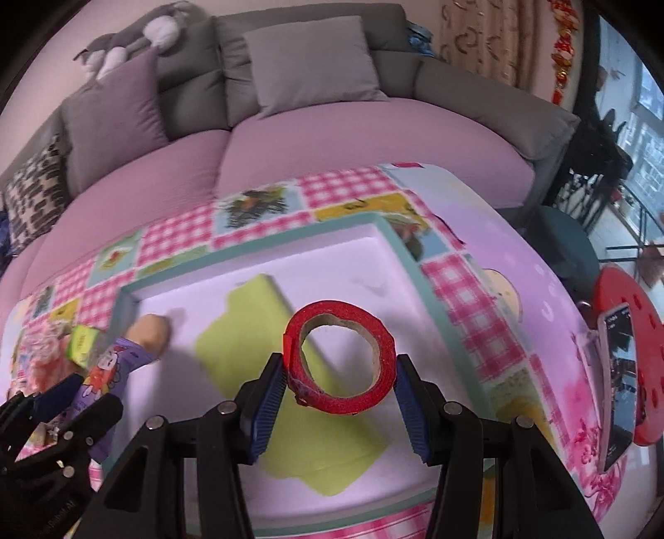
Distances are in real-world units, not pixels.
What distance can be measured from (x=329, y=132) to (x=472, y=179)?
0.333 metres

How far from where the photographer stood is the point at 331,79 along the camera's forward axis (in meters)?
0.568

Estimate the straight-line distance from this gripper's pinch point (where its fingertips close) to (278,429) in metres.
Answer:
0.074

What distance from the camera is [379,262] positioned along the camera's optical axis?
23.6 cm

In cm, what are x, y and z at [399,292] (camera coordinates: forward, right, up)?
(21.5, 5.4, 0.0)

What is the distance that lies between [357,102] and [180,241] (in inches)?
26.57

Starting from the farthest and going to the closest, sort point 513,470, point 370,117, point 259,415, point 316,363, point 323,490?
point 370,117 > point 316,363 > point 323,490 > point 259,415 > point 513,470

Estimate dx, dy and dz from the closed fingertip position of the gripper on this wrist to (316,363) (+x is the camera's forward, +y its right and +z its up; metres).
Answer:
(0.048, -0.016, -0.014)

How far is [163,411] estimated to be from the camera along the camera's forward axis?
161mm

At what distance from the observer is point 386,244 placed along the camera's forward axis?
0.772 feet

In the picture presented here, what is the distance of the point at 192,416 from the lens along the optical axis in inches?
6.29

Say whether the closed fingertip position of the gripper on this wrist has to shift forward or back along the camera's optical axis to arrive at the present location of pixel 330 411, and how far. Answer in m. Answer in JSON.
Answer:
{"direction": "back", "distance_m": 0.028}

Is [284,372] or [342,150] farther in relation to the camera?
[342,150]

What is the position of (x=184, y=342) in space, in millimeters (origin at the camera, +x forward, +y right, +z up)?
(198, -137, -45)

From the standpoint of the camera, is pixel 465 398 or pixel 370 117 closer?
pixel 465 398

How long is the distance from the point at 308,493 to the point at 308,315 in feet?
0.396

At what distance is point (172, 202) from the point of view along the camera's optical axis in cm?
38.0

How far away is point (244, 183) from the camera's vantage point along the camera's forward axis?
0.389 metres

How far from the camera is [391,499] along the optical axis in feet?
0.392

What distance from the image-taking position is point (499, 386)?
15.8cm

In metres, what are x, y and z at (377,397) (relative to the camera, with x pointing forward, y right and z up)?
(0.104, 0.018, -0.046)

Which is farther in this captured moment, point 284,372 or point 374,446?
point 374,446

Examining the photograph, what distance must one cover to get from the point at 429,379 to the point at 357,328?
0.084 m

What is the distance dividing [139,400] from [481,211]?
1.466 ft

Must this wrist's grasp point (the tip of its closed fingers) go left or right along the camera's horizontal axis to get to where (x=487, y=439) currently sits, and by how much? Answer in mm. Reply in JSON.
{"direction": "right", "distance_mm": 48}

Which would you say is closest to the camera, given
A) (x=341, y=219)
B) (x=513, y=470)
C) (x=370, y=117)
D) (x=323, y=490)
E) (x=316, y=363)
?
(x=513, y=470)

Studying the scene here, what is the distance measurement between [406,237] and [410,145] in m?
0.309
